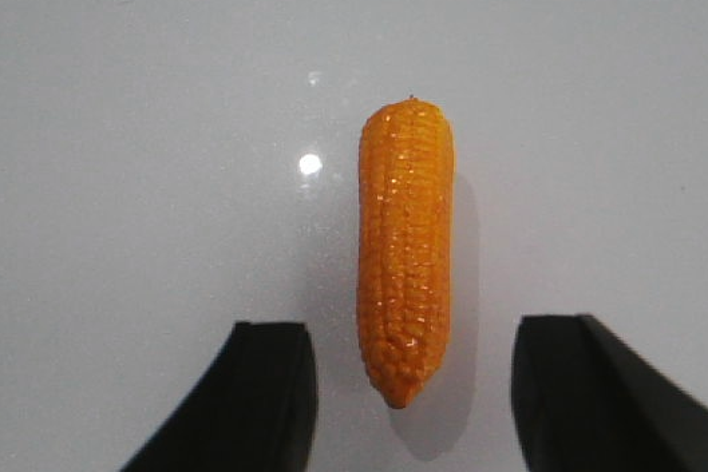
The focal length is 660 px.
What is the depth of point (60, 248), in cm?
32.8
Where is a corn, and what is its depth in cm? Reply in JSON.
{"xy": [407, 138], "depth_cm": 28.9}
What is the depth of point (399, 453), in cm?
27.4
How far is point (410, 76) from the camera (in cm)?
36.2
